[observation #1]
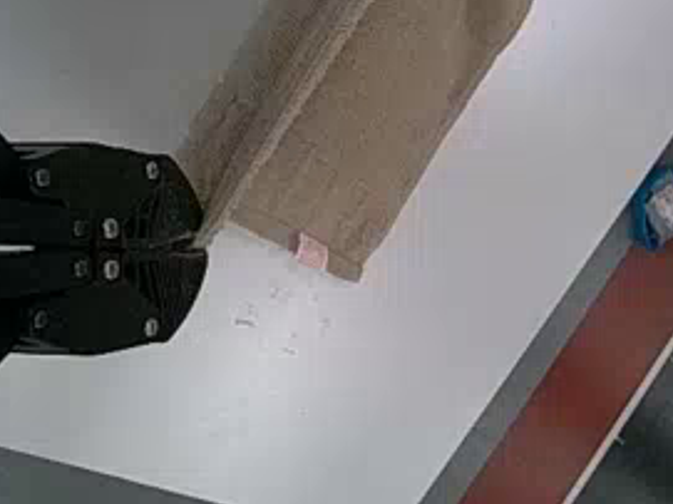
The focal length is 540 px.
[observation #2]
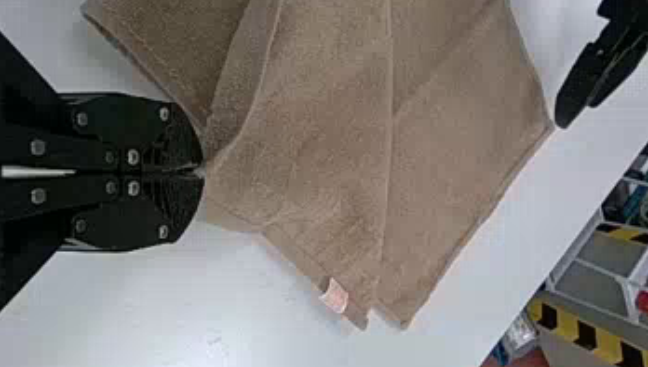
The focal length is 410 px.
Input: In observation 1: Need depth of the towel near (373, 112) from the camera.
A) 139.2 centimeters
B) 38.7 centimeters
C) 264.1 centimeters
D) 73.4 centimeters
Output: B
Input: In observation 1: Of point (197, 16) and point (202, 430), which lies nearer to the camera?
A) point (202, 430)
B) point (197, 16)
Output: B
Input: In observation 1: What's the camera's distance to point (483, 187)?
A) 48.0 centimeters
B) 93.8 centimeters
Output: A
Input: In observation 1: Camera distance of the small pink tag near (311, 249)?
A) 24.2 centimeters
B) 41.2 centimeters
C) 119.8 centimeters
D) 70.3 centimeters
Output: B
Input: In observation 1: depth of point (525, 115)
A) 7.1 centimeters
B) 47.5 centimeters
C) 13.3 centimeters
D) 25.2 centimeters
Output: B
